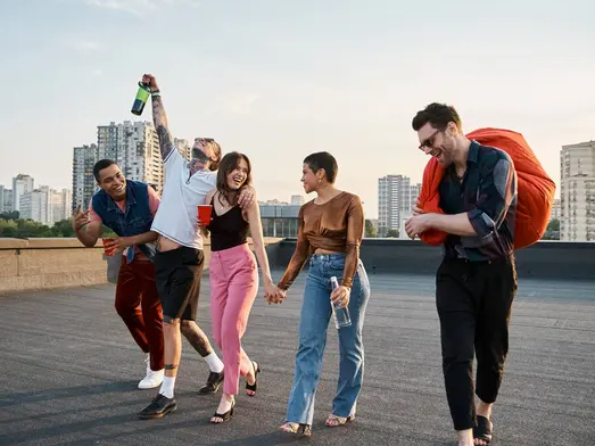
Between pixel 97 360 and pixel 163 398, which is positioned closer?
pixel 163 398

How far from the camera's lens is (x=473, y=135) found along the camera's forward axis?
3.57 m

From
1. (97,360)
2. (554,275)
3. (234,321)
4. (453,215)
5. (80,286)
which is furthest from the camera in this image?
(554,275)

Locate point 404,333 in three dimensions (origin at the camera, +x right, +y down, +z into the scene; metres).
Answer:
(1.33, 1.38, 7.83)

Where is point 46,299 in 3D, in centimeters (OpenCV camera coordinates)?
(-430, 131, 1068)

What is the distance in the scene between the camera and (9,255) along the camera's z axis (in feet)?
36.7

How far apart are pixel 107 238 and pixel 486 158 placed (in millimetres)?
2808

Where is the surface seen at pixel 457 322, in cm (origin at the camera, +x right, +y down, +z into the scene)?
(87, 54, 341)

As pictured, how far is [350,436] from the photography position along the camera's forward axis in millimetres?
3849

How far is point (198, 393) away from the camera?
4891mm

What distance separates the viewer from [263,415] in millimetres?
4299

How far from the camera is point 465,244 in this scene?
337 centimetres

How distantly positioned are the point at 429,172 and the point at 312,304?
1126 mm

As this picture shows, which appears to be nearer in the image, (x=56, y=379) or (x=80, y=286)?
(x=56, y=379)

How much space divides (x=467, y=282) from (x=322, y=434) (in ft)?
4.37

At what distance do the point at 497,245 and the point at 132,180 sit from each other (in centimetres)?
298

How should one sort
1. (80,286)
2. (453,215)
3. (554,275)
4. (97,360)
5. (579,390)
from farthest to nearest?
1. (554,275)
2. (80,286)
3. (97,360)
4. (579,390)
5. (453,215)

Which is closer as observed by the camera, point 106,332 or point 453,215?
point 453,215

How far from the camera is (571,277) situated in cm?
1681

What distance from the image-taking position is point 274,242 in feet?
66.5

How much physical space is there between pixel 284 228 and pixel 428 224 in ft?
123

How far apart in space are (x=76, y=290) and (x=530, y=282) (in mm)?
10618

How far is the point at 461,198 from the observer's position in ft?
11.3
